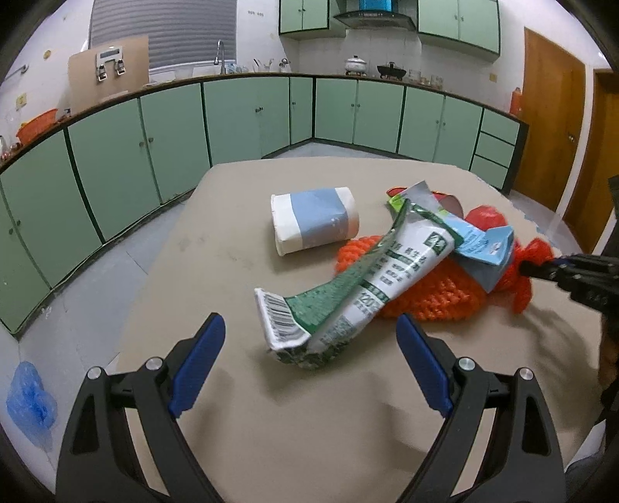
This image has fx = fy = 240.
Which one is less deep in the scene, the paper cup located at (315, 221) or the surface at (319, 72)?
paper cup located at (315, 221)
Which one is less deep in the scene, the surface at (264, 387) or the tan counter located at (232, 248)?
surface at (264, 387)
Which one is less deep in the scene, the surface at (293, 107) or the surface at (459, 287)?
surface at (459, 287)
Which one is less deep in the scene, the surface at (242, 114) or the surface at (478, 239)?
surface at (478, 239)
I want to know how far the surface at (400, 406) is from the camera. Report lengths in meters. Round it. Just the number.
0.11
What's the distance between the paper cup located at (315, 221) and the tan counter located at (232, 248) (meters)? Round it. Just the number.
0.09
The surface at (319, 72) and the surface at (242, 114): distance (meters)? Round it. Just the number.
1.62
